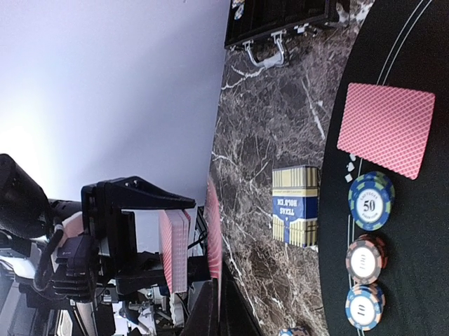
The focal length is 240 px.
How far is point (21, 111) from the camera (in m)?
0.454
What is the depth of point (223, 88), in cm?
53.9
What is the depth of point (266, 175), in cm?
35.9
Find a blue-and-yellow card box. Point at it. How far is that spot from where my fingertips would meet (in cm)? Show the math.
Where the fingertips would meet: pixel (218, 290), depth ≈ 9.4 cm
Blue-and-yellow card box: pixel (295, 183), depth ≈ 25.9 cm
Ahead = object depth - fingertip depth = 25.9 - 9.4 = 16.5 cm
Right of the fingertips ≈ 8.6 cm
Down from the fingertips ≈ -3.5 cm
Straight-line distance = √(ahead² + right² + down²) = √(16.5² + 8.6² + (-3.5)²) = 18.9 cm
